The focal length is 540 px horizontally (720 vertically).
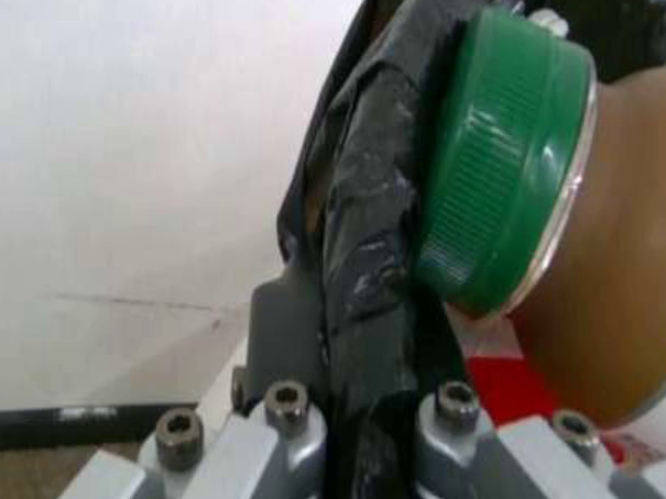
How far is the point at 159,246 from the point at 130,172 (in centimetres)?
6.6

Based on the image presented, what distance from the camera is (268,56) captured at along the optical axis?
0.313 m

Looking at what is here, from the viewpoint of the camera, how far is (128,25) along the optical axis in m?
0.266

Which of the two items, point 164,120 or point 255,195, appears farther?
point 255,195

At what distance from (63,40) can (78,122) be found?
43 mm

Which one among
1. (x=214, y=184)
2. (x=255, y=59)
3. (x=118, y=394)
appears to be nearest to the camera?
(x=255, y=59)

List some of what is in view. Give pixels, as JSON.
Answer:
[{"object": "black bag", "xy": [375, 211]}]

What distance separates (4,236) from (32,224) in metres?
0.018

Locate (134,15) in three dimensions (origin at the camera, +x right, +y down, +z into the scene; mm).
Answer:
(-100, -88, 264)

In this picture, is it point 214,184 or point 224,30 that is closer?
point 224,30

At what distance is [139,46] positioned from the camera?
0.904 feet

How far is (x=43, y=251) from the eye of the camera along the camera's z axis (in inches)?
13.52

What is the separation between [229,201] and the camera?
0.382m

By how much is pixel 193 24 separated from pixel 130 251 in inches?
5.91

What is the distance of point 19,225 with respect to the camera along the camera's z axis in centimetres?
32.2

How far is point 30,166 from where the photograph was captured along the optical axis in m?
0.297

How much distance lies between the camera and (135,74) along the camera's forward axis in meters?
0.285

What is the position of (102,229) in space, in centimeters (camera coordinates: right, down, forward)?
(-15.7, -1.0, 35.1)
